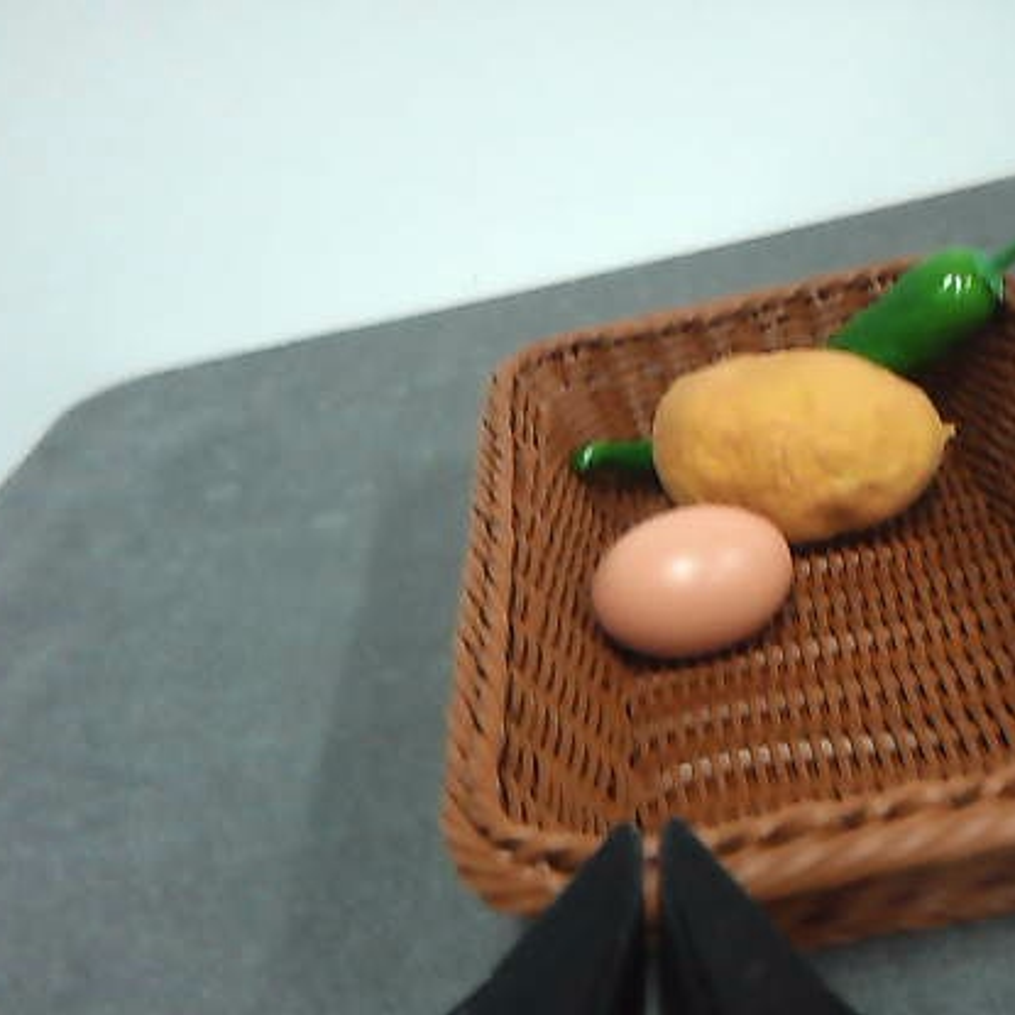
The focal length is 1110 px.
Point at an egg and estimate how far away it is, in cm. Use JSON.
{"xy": [690, 580], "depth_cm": 30.8}
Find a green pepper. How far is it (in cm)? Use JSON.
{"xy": [928, 302], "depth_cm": 38.0}
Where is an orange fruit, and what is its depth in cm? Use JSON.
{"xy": [803, 441], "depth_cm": 33.5}
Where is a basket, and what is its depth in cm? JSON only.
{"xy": [561, 710], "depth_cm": 27.9}
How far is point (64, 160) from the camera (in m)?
0.630
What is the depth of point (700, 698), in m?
0.316
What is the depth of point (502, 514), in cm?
32.0
